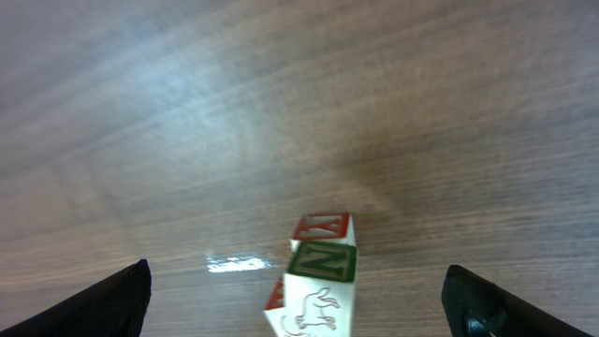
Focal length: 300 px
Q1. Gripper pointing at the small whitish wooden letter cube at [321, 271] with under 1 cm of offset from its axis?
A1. No.

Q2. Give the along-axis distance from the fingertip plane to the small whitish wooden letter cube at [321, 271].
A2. 1.3 in forward.

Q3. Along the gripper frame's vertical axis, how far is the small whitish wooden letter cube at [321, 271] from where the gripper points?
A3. 1.1 in down.

